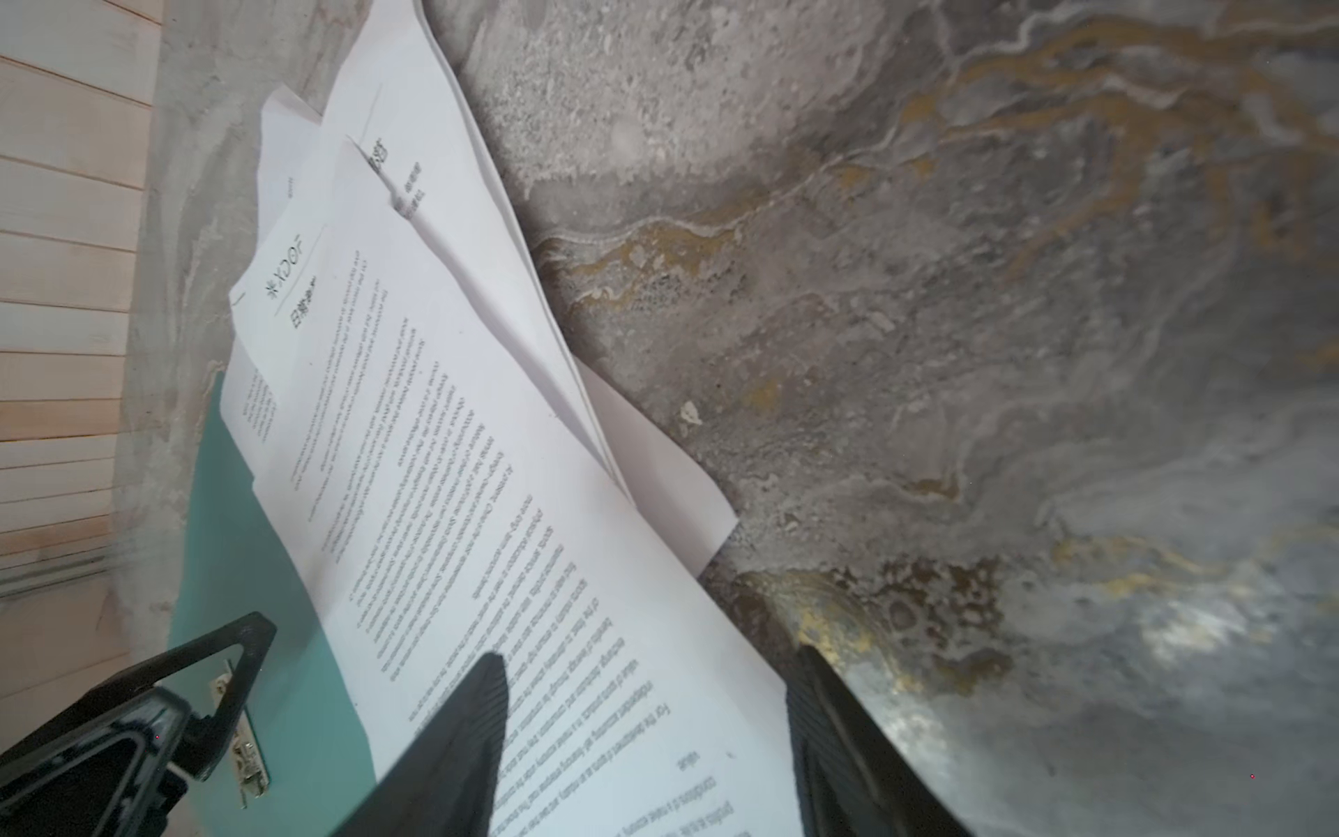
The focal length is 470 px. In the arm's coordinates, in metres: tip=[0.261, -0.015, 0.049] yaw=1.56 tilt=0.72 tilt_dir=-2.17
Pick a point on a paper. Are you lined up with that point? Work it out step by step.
Paper: at (462, 536)
Where the gripper would land if lowered straight down: (702, 611)
Offset right in the image ≈ -0.105 m
Offset up in the image ≈ -0.003 m
Image right, in the arm's axes = (cos(yaw), sin(yaw)) = (cos(1.56), sin(1.56)) = (0.011, 1.000)
Image up, in the arm's axes = (-sin(yaw), cos(yaw)) = (-1.000, 0.011)
Move = offset right × image right + offset up × image up = -0.105 × (0.011, 1.000) + (-0.003) × (-1.000, 0.011) = (0.002, -0.105) m
Target = tip + move = (0.261, -0.015) + (0.002, -0.105) = (0.263, -0.120) m
Distance to move = √(0.002² + (-0.105)²) = 0.105 m
Lined up (within 0.02 m)? 0.105 ≥ 0.02, so no
